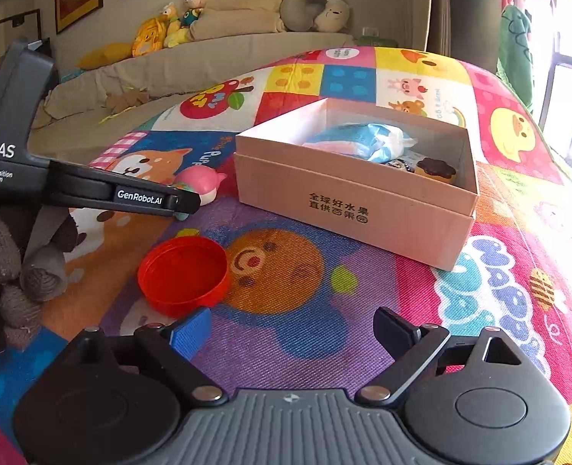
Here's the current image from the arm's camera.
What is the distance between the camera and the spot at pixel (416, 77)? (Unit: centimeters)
Close to 44.6 cm.
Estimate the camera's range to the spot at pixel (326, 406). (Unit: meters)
0.051 m or so.
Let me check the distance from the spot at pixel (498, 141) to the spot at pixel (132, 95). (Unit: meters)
Best guess: 1.549 m.
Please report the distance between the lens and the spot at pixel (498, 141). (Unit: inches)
It's about 15.7 in away.
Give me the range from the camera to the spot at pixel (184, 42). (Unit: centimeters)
Somewhere near 114.7 cm.
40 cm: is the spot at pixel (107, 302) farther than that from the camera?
No.
